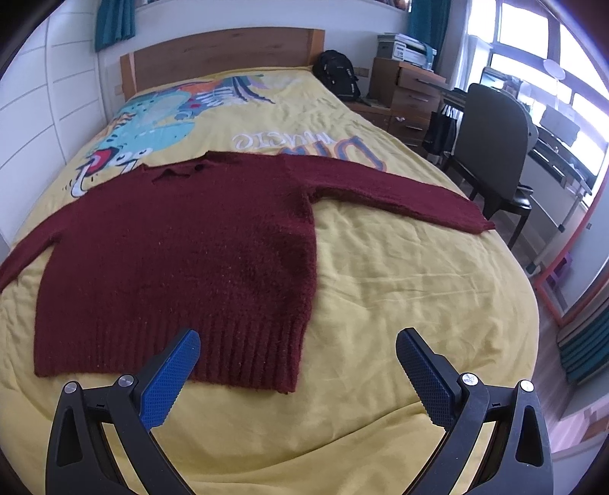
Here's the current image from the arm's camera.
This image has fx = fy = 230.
The real-world distance between point 119,302 and point 267,76 is approximately 149.2 centimeters.
The photo places point 119,302 at a depth of 23.0 centimeters.
Checking point 452,312 against point 363,413, the one with less depth is point 363,413.
Judging by eye, point 265,267 is 28.1 centimeters from the camera.
Point 267,76 lies at roughly 112.7 centimeters from the camera.
